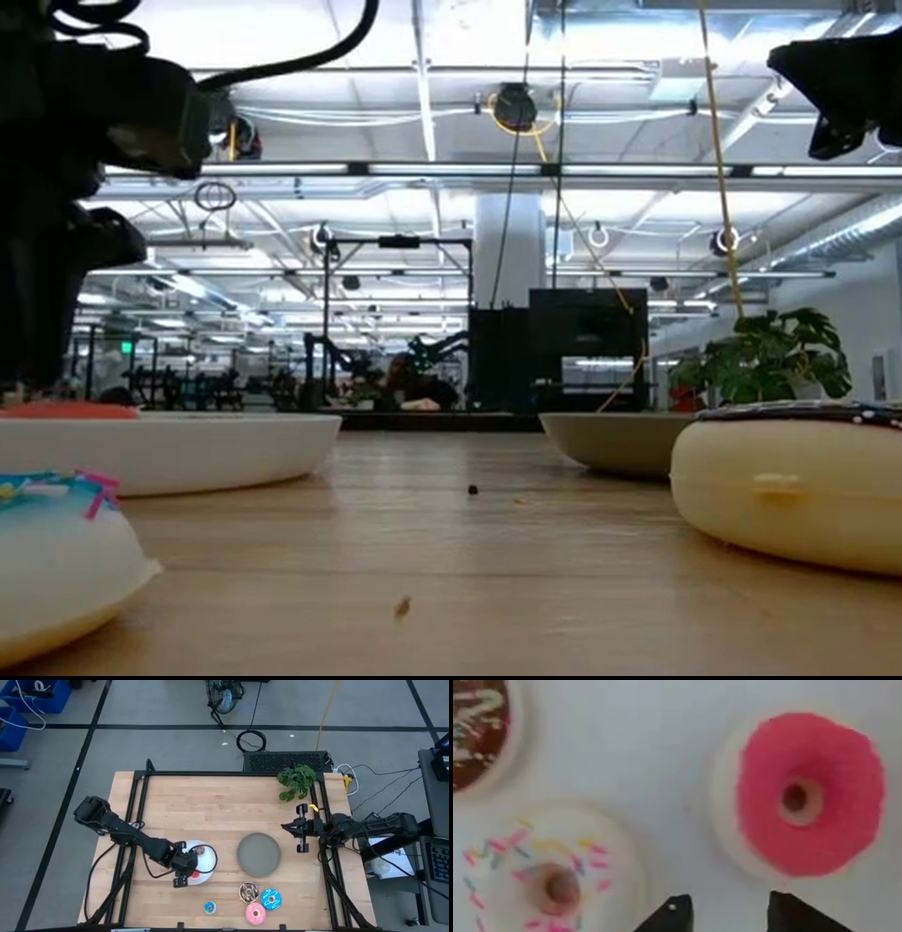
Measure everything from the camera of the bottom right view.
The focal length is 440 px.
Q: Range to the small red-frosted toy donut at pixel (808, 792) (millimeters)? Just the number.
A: 119
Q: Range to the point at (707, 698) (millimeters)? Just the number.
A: 131
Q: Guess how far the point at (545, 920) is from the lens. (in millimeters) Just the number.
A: 119
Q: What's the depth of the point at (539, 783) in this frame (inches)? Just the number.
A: 5.0
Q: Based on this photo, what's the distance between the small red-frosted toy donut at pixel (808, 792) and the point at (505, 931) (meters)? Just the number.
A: 0.089
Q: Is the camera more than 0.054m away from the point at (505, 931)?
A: Yes
